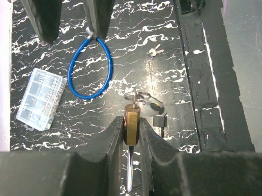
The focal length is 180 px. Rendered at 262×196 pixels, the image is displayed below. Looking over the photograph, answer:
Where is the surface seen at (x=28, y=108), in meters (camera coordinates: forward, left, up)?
(0.643, 0.372, -0.038)

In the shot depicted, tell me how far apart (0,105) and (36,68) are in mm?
232

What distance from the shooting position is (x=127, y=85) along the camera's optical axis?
564 mm

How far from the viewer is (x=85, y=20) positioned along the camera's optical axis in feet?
2.176

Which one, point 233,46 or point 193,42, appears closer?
point 233,46

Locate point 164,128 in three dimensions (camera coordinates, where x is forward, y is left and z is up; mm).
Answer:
(504, -97, -86)

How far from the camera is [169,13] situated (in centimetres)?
55.4

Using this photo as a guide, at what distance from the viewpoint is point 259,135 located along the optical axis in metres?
0.423

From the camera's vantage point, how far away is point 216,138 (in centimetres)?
45.6

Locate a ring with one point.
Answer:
(139,96)

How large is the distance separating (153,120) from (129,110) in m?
0.387

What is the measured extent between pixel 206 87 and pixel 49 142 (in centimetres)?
55.4

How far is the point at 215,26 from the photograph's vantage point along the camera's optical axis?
1.639ft

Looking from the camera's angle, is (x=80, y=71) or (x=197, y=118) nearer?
(x=197, y=118)

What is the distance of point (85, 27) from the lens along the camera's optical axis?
0.658 m

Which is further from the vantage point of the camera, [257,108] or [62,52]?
[62,52]

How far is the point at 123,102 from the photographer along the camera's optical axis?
1.834 feet

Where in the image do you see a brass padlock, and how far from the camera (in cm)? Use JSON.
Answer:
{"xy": [131, 130], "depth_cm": 12.8}

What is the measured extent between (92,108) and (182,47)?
0.344 m
